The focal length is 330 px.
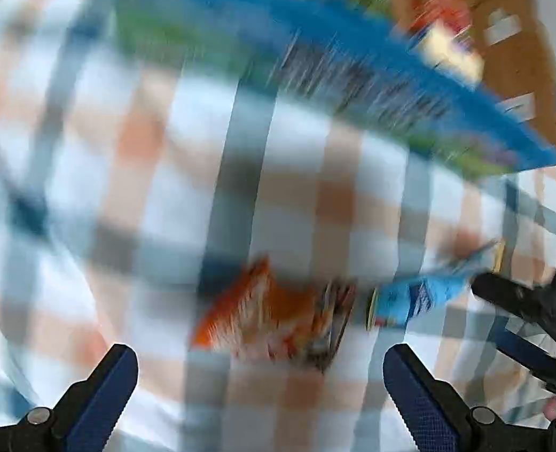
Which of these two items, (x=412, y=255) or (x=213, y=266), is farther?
(x=412, y=255)

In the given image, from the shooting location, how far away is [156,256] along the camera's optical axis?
7.49 inches

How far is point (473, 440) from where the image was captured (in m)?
0.057

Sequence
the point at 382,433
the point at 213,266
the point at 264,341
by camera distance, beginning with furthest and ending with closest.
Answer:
the point at 382,433
the point at 213,266
the point at 264,341

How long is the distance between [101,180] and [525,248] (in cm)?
40.9

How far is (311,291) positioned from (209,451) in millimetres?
135

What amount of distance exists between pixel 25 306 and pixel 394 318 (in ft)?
0.846

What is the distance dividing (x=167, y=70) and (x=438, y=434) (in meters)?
0.243

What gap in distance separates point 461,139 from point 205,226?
0.187m

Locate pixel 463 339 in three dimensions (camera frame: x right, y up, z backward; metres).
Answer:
(0.177, -0.102, -0.260)

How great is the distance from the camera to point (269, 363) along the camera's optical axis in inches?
8.07

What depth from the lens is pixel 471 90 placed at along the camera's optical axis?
5.71 inches

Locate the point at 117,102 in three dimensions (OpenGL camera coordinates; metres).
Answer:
(-0.106, 0.085, -0.190)

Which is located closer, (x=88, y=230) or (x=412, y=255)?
(x=88, y=230)

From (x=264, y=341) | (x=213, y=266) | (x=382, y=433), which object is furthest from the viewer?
(x=382, y=433)

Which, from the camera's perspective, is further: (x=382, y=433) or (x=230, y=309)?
(x=382, y=433)

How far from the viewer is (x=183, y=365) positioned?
187 mm

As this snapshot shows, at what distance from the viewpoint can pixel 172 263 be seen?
0.193 m

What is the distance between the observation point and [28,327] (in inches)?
6.24

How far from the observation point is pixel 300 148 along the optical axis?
0.225 m

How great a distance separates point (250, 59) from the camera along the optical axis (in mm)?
180

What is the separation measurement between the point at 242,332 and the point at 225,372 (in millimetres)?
47

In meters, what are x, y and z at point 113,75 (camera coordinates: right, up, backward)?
(-0.111, 0.107, -0.190)
